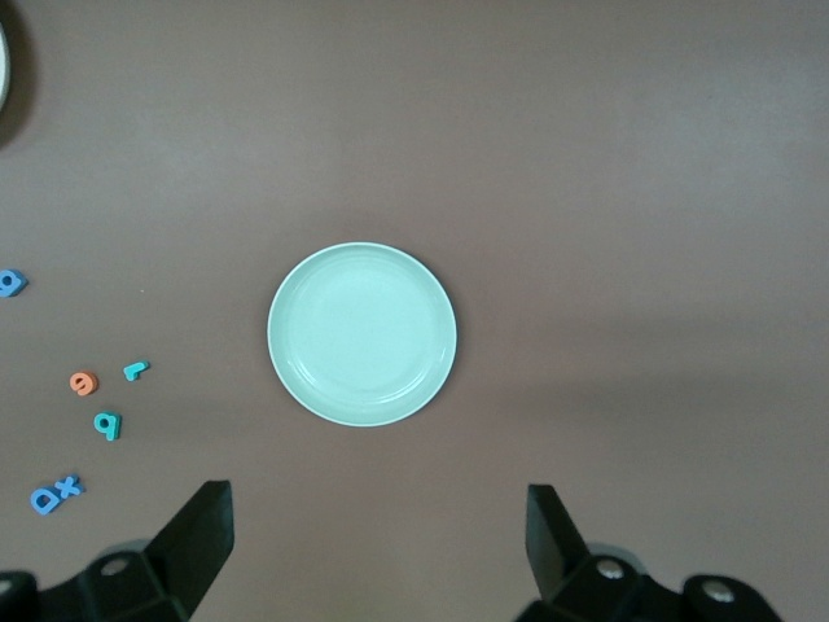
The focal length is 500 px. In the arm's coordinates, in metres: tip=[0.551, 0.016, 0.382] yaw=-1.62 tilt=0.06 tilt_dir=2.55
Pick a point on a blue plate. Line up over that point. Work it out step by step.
Blue plate: pixel (360, 320)
Spot straight below the gripper: (414, 311)
Gap right in the image ≈ -0.058 m
Gap up in the image ≈ -0.011 m
Image right, in the arm's axes = (cos(yaw), sin(yaw)) = (cos(-1.62), sin(-1.62)) = (-0.049, -0.999)
Image up, in the arm's axes = (-sin(yaw), cos(yaw)) = (0.999, -0.049)
Move = gap right × image right + gap up × image up = -0.058 × (-0.049, -0.999) + (-0.011) × (0.999, -0.049) = (-0.008, 0.058) m
Target = tip + move = (0.551, 0.016) + (-0.008, 0.058) = (0.543, 0.074) m
Length of the move = √((-0.008)² + 0.058²) = 0.059 m
Lined up before the move (within 0.02 m)? 0.059 ≥ 0.02, so no
